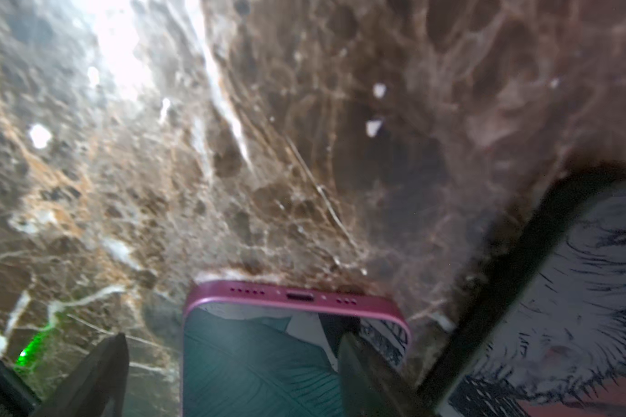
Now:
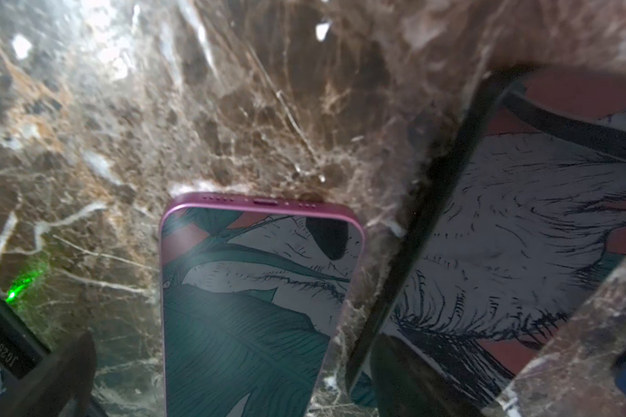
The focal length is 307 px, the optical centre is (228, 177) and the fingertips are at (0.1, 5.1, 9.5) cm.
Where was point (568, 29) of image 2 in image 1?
out of view
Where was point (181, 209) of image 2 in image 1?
[208, 302]
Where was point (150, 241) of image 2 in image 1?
[170, 324]
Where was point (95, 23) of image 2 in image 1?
[120, 116]
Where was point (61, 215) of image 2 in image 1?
[77, 296]
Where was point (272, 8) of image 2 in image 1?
[318, 104]
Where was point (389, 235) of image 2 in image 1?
[436, 328]
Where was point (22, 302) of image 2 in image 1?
[32, 374]
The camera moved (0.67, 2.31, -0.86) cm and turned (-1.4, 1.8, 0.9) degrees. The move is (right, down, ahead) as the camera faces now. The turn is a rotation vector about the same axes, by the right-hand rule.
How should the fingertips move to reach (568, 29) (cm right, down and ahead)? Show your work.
In image 1: out of view, so can't triangulate
Depth by eye ~ 8.0 cm
Right of the camera ~ 8.9 cm
Down from the camera ~ -3.6 cm
From the fingertips = (right, down, depth) - fingertips = (8.9, -3.6, 8.0) - (0.1, 5.1, 9.5) = (8.8, -8.7, -1.5) cm
Would the fingertips close on that exact spot? no
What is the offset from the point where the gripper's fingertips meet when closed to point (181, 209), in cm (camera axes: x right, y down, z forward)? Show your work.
In image 1: (208, 302)
Lens distortion: small
Without the rotation = (208, 302) rotated by (1.4, -1.8, -0.9) degrees = (200, 294)
Shift in y = 294 - 209 = 85 px
Pixels from centre = 294 - 177 = 117 px
Depth = (focal length * move down - pixels from centre * move ahead) / shift = (307 * 2.31 - 117 * (-0.86)) / 85 = (709.17 - (-100.62)) / 85 = 809.79 / 85 = 9.5 cm
Right of the camera = (x - centre x) * depth / focal length = (181 - 228) * 9.5 / 307 = -1.5 cm
Down from the camera = (y - centre y) * depth / focal length = (209 - 177) * 9.5 / 307 = 1.0 cm
From the fingertips = (right, down, depth) - fingertips = (-1.5, 1.0, 9.5) - (0.1, 5.1, 9.5) = (-1.6, -4.1, 0.0) cm
Would the fingertips close on that exact spot? no
